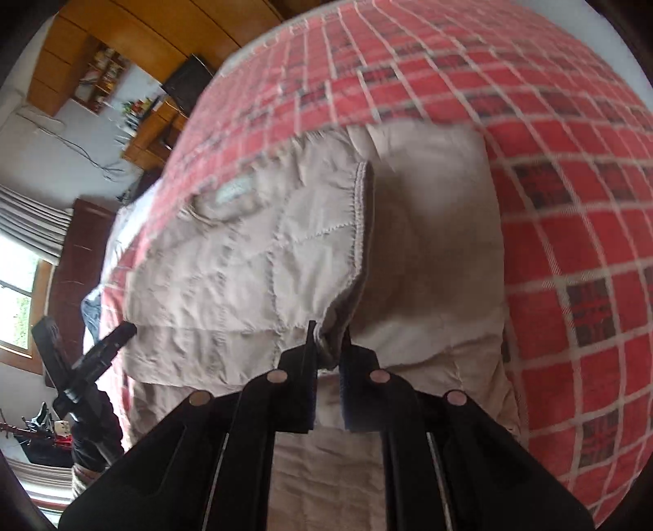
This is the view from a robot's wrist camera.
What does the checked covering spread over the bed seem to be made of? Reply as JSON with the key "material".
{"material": "fabric"}
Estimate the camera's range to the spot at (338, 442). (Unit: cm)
roughly 13.6 cm
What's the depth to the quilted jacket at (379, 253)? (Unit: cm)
roughly 13.7 cm
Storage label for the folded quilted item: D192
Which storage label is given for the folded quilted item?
D192
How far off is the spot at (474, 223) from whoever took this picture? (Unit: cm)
roughly 12.2 cm
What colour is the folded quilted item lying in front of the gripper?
Beige
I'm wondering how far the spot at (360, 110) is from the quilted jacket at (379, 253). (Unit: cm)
roughly 18.5 cm
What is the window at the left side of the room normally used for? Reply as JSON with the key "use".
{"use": "letting in light and air"}
